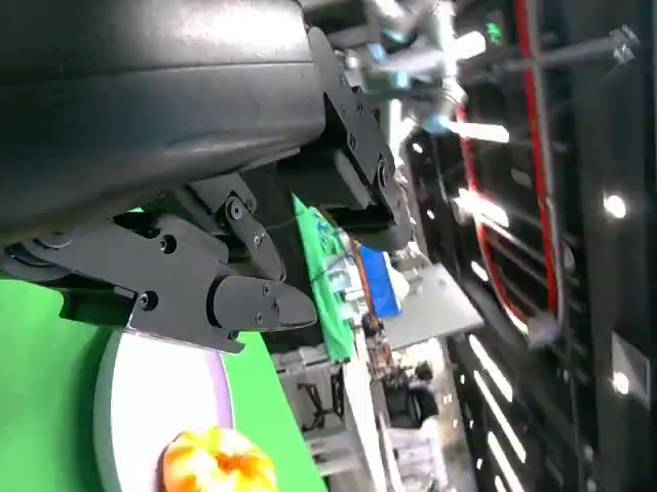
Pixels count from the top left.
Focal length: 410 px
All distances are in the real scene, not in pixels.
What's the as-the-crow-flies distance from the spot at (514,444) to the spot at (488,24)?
about 528 centimetres
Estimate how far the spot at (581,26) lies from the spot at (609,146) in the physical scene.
about 100 centimetres
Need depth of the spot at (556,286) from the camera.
about 432 centimetres
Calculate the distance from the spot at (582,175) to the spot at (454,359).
about 304 centimetres
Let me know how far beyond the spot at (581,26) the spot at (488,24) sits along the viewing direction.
about 133 centimetres
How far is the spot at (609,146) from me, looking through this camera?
about 327 centimetres
